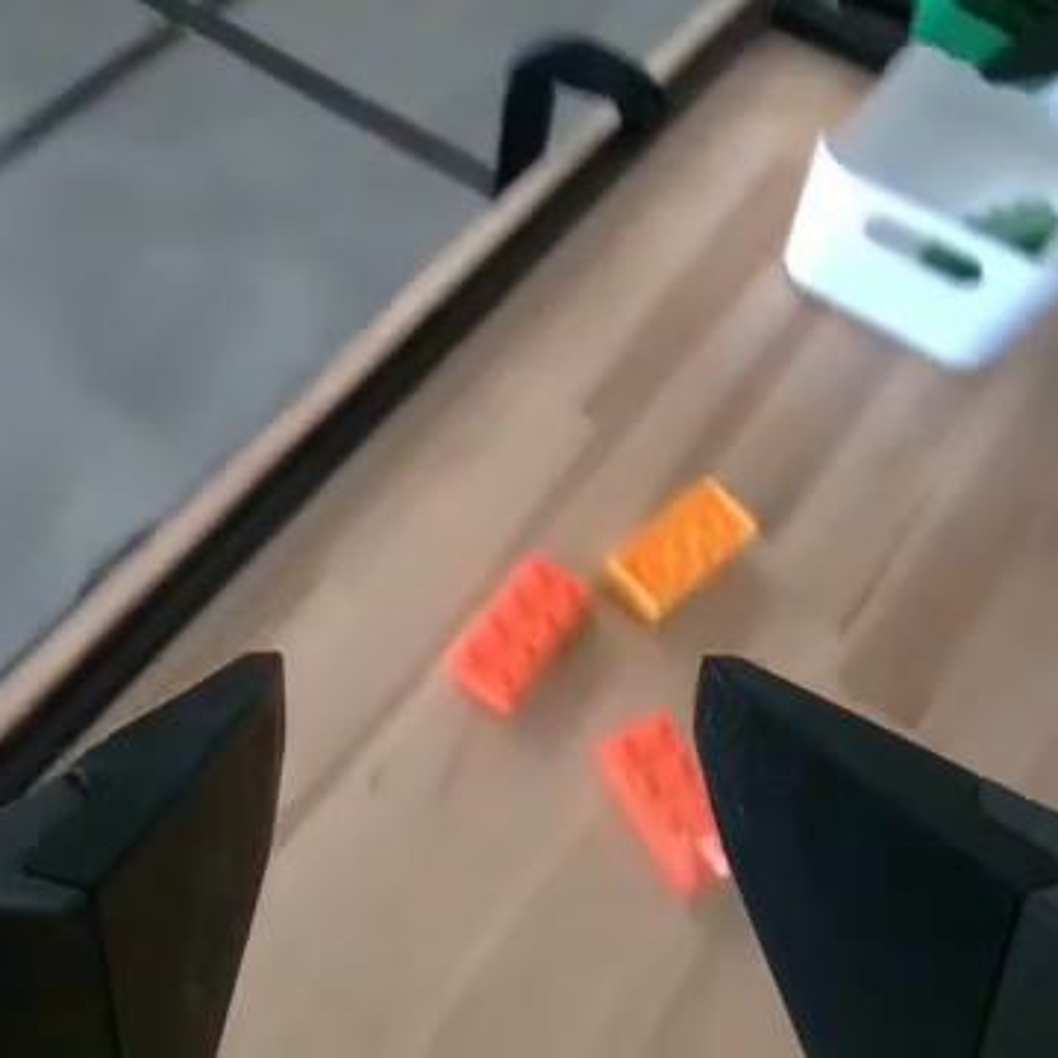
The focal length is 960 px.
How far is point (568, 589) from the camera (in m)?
0.41
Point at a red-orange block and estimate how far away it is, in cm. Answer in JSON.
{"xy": [645, 762], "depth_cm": 37.6}
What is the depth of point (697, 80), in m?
0.58
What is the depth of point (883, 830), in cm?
7.4
